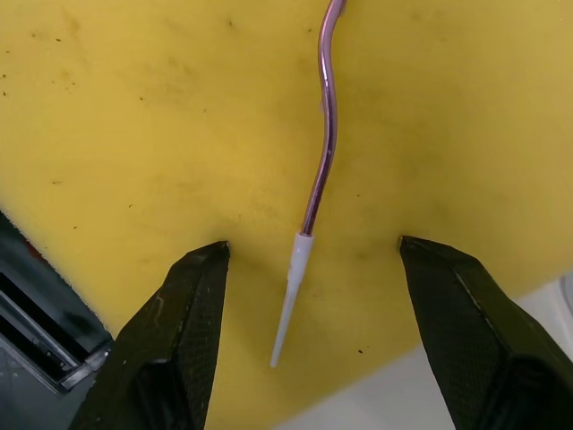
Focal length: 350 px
Prompt: is the point at <339, 264> further away than 0.05m from cam
1: No 2: Yes
Response: 2

Prompt: Which has the lower depth value, the point at <376, 327> or the point at <299, 52>?
1: the point at <376, 327> 2: the point at <299, 52>
Response: 2

Prompt: What's the z-distance of the point at <284, 204> from the camera?
1: 0.056m 2: 0.097m
Response: 2

Prompt: Give the depth of the point at <346, 329> relative to the camera.
1: 0.109m 2: 0.226m
Response: 1

Prompt: please estimate depth for the point at <11, 161>
1: 0.091m 2: 0.036m 3: 0.023m 4: 0.057m
Response: 1

Prompt: distance camera the point at <134, 141>
1: 0.055m 2: 0.254m 3: 0.153m 4: 0.092m
Response: 4

